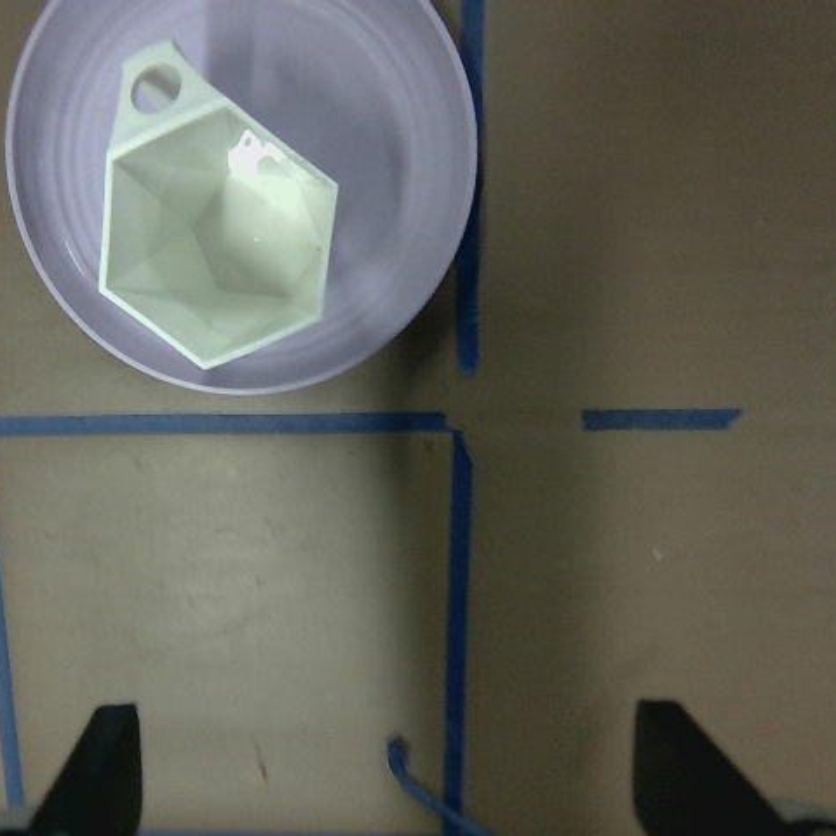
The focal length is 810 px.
L/R offset to the plate seen at (420,157) from the tips? No need to be exact.
My estimate is 3 cm to the right.
Looking at the wrist feed, should the fingers be moved up or down to point at the plate seen at (420,157)?
Up from the camera's view.
How far is the plate seen at (420,157) beyond where the jaws currently end, along the gripper axis? No need to be exact.
It's 21 cm.
